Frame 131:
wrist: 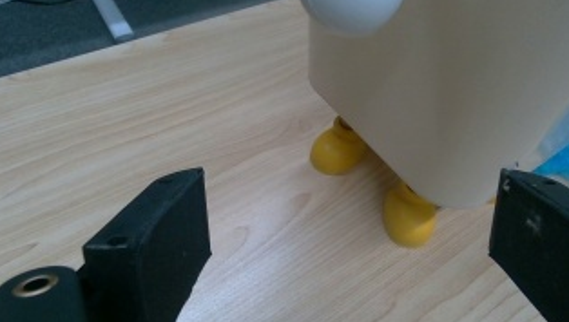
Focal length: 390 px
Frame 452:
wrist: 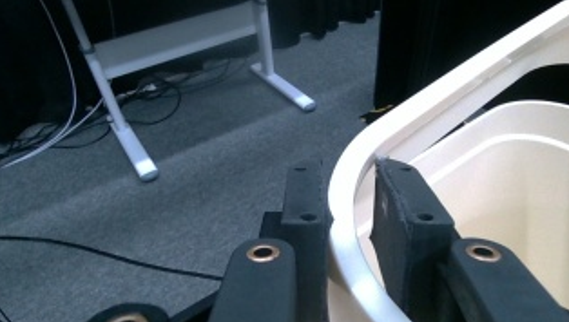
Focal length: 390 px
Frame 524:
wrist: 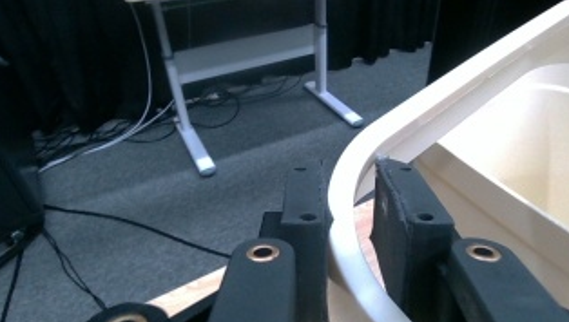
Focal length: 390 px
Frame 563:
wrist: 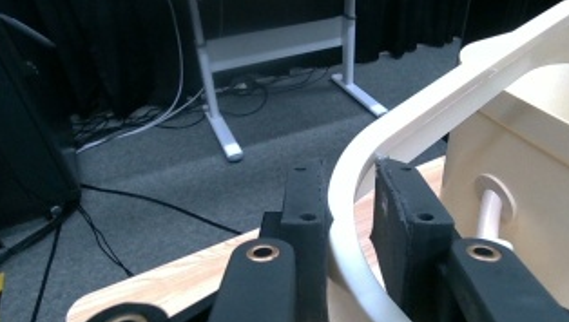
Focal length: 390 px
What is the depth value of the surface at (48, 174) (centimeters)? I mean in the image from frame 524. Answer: About 172.1 centimetres from the camera.
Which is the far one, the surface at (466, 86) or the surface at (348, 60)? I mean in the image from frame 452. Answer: The surface at (348, 60), I'd say.
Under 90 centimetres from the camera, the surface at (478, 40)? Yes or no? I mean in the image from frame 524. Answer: No
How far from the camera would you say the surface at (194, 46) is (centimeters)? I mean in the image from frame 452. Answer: I'd say 176.7 centimetres.
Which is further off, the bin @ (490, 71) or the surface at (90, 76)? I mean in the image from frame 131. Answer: The surface at (90, 76) is farther.
